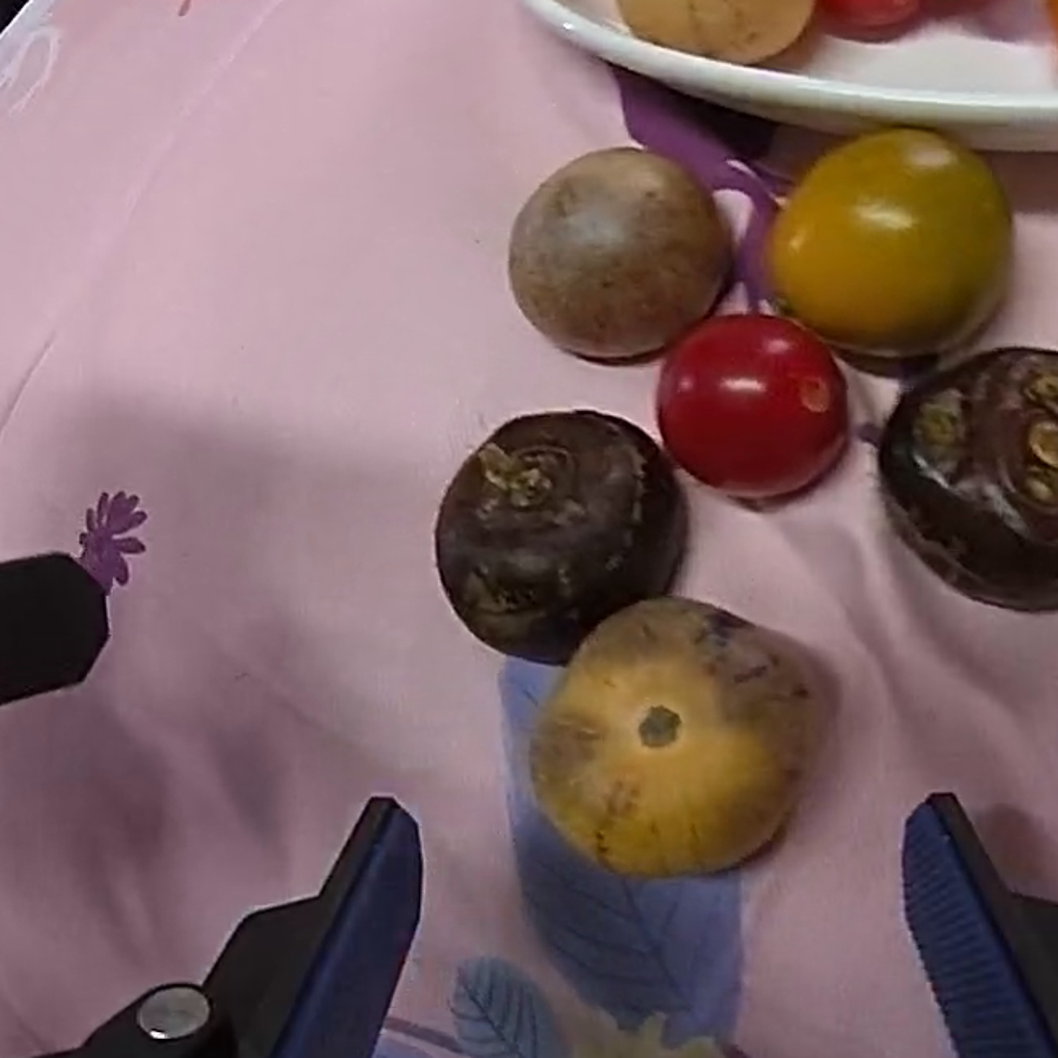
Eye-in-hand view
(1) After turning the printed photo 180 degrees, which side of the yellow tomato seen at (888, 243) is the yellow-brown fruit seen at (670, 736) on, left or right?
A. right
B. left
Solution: A
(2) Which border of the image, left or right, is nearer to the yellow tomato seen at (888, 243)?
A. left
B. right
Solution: B
